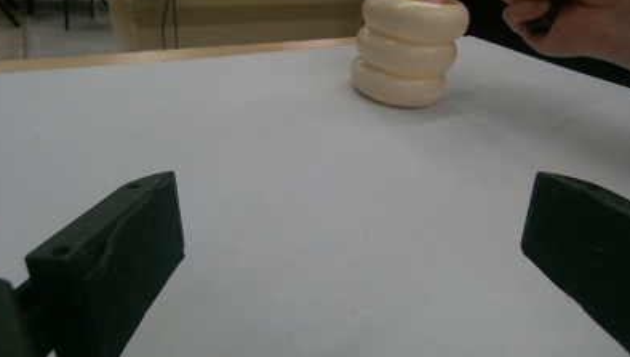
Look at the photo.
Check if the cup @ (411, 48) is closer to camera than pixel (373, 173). no
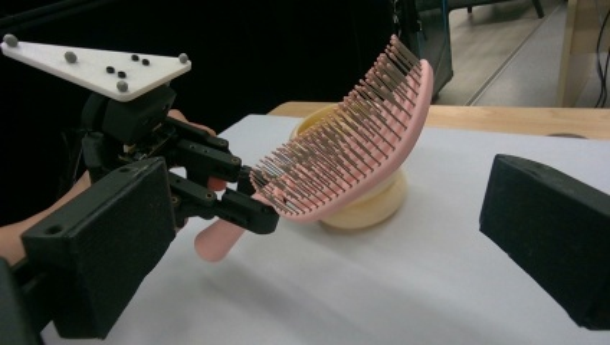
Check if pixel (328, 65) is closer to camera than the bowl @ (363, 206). no
